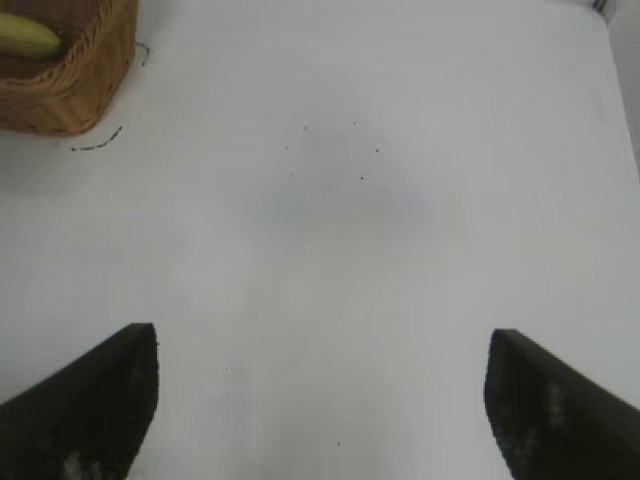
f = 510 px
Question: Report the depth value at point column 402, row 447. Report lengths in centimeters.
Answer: about 32.3 cm

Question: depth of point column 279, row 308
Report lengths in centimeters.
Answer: about 37.9 cm

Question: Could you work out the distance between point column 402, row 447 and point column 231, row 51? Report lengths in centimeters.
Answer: about 42.2 cm

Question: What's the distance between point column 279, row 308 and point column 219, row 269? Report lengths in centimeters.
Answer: about 5.8 cm

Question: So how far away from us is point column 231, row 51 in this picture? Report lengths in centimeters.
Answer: about 54.8 cm

